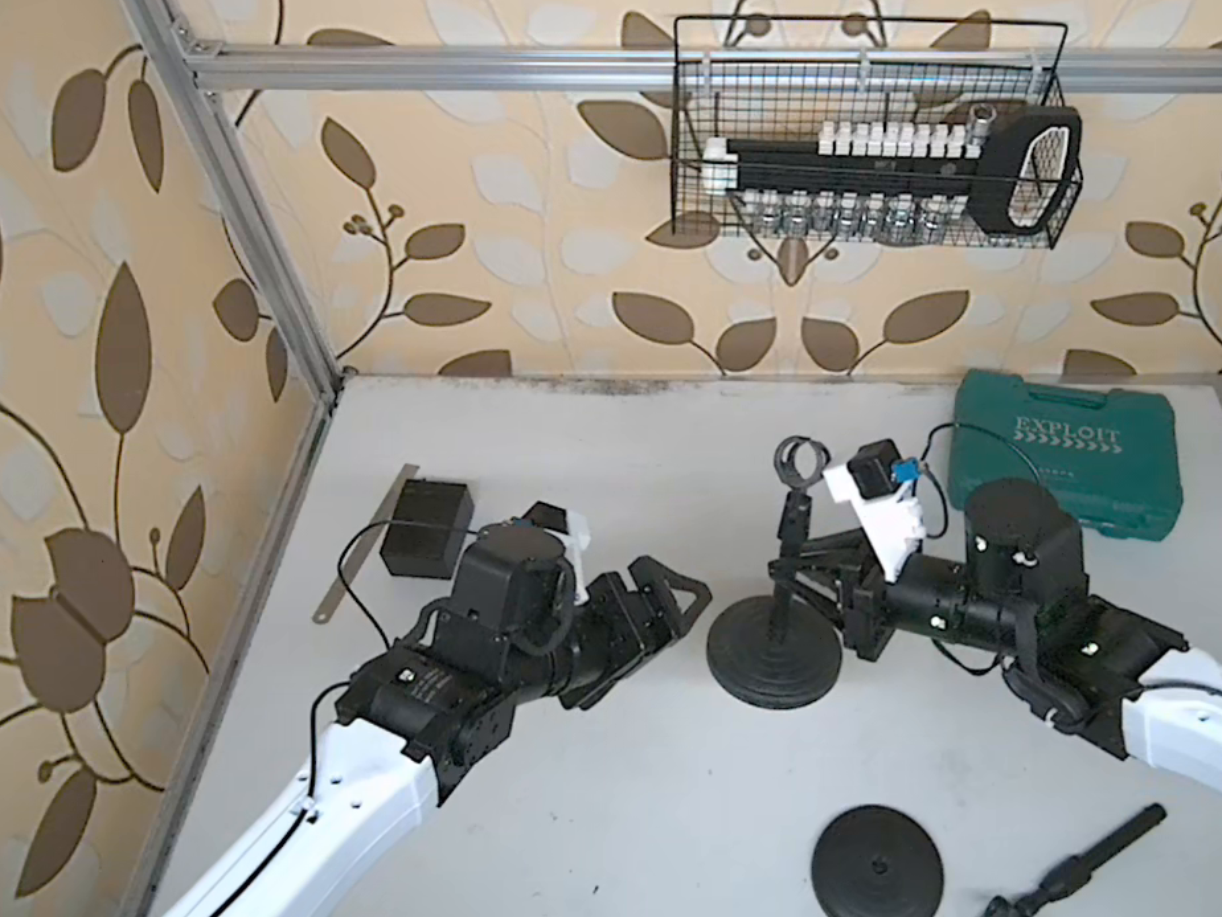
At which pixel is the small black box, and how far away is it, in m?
(426, 511), 1.061 m
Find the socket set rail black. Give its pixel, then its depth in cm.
(849, 179), 86.0 cm
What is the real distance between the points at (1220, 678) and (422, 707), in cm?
45.3
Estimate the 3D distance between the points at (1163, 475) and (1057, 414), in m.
0.133
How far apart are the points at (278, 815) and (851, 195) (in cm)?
66.0
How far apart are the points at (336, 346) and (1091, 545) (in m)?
0.945
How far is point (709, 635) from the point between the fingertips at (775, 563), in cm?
9.9
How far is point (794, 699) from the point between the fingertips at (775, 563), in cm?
10.8
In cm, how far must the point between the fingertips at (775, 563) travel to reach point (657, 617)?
11.0
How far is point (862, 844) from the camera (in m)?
0.859
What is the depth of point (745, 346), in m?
1.225
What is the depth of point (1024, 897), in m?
0.822
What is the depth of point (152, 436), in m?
0.915
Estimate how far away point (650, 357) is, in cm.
124.0
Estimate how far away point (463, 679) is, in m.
0.569
